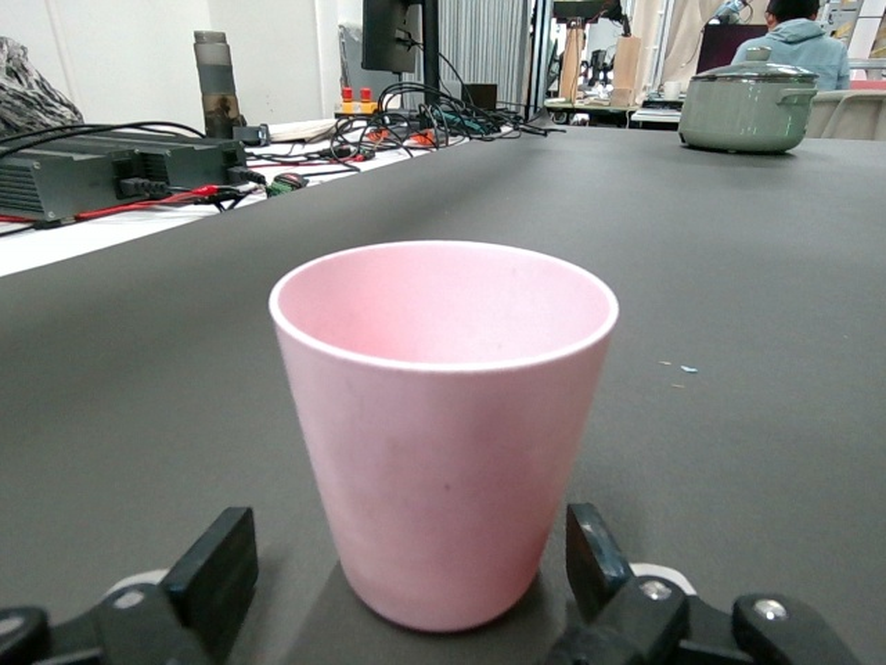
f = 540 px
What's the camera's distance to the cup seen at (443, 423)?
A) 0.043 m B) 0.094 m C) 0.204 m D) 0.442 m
B

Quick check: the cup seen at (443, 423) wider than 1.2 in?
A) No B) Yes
B

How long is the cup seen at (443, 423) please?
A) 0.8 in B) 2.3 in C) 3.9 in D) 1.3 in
C

